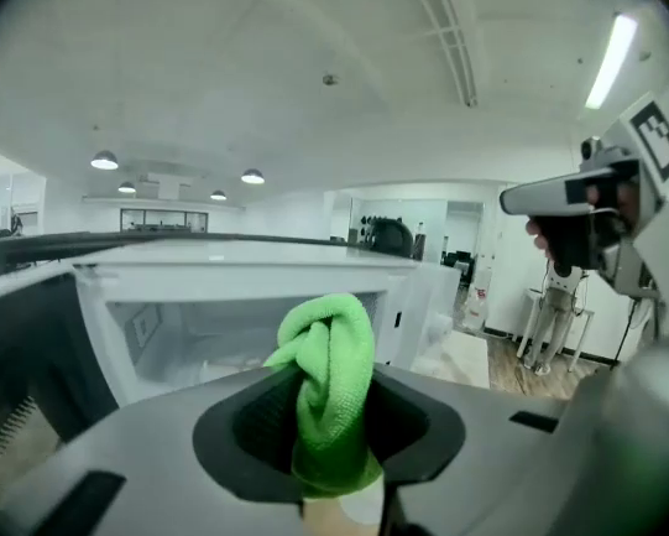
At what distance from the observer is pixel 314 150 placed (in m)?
3.76

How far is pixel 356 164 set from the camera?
10.756 feet

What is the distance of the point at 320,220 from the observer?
15.017 ft

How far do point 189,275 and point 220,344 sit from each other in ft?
0.97

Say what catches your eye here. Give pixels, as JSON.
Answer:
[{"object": "cloth", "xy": [329, 371]}]

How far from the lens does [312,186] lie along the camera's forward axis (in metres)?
4.00

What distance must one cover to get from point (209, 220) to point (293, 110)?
5030mm

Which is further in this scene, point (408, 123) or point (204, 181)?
point (204, 181)

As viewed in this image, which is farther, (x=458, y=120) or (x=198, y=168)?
(x=198, y=168)

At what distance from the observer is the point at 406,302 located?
0.25m

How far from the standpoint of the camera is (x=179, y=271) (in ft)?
0.35

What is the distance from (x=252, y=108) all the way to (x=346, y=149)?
2037 millimetres

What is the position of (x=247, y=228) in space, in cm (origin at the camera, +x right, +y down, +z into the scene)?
(-316.3, -146.1, 636.7)

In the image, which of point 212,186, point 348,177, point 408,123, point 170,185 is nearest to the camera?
point 408,123

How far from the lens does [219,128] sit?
10.267 feet

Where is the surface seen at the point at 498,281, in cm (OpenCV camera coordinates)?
(248.1, 20.2, 232.5)

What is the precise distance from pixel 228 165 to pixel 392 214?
16.068 feet

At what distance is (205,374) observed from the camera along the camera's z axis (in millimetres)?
244
